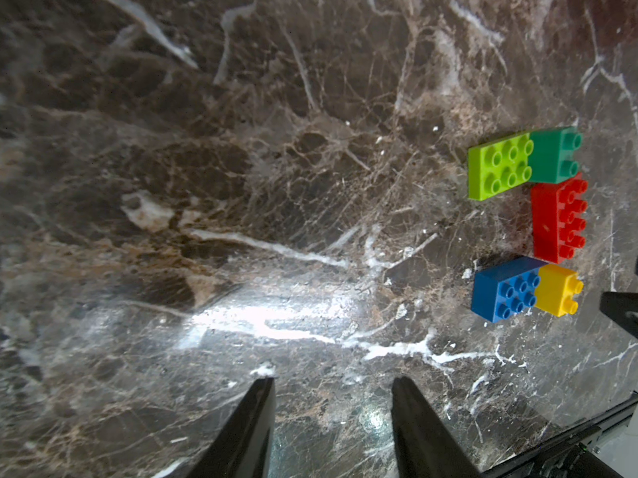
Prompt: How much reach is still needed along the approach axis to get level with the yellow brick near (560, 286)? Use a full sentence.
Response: Ignoring sideways offset, the yellow brick near (560, 286) is ahead of the fingertips along the tool axis by 102 millimetres.

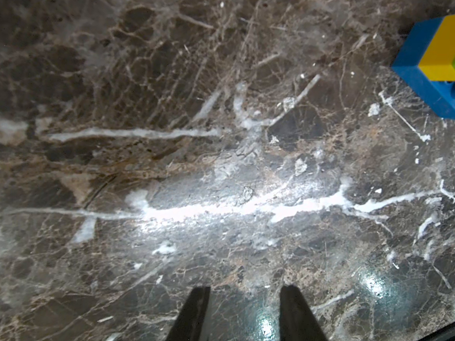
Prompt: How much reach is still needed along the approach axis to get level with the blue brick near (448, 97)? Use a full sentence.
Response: Ignoring sideways offset, the blue brick near (448, 97) is ahead of the fingertips along the tool axis by 103 millimetres.

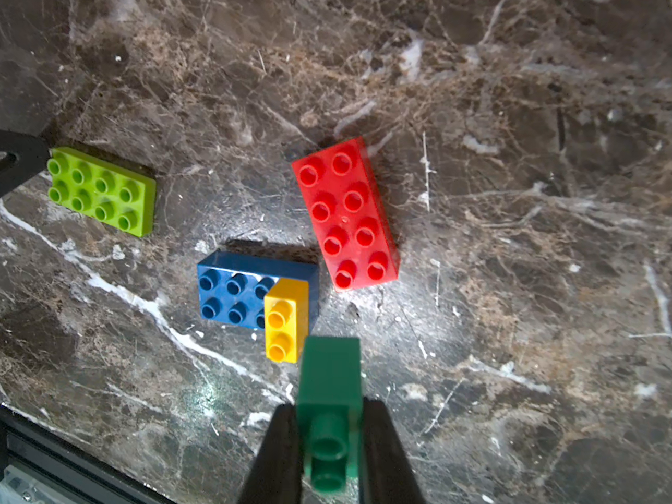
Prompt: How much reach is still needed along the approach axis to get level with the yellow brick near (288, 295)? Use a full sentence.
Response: Ignoring sideways offset, the yellow brick near (288, 295) is ahead of the fingertips along the tool axis by 70 millimetres.

